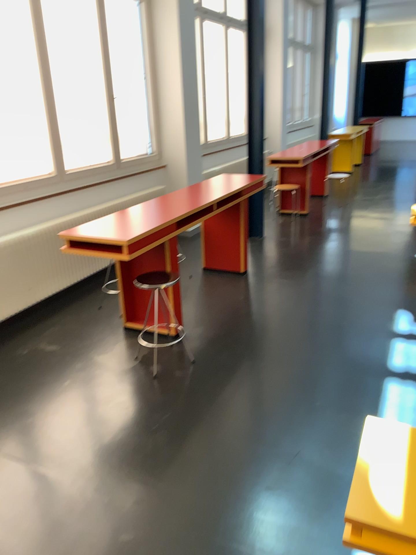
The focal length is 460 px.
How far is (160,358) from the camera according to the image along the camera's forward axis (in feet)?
10.1

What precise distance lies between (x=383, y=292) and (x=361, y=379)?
4.68ft

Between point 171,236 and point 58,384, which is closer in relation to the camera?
point 58,384

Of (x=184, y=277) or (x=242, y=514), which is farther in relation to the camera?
(x=184, y=277)

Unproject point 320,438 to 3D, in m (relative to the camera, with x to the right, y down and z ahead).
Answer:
(0.57, 0.83, 2.29)

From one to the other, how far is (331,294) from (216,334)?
119 cm

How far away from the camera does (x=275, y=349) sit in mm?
3135

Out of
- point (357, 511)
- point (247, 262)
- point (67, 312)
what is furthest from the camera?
point (247, 262)

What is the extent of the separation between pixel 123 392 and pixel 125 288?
0.86m

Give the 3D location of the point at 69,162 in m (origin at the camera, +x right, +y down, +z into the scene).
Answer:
(-1.36, -1.07, 4.54)

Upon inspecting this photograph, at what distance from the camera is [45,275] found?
389 cm

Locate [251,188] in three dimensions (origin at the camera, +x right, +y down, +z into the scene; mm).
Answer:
(416, -778, 4332)

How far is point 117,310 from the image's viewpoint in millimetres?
3820

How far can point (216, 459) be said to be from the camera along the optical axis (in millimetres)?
2178

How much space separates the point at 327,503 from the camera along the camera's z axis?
192 centimetres

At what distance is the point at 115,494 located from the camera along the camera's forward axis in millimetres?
2002

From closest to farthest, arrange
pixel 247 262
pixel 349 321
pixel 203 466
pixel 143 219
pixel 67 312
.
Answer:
pixel 203 466 → pixel 143 219 → pixel 349 321 → pixel 67 312 → pixel 247 262

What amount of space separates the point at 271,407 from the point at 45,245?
93.0 inches

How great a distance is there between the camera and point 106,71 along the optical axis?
4.62 m

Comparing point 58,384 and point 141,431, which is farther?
point 58,384

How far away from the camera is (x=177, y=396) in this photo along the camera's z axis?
8.74ft

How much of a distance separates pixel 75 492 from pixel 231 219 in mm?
2916

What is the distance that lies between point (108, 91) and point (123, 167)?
0.77 m
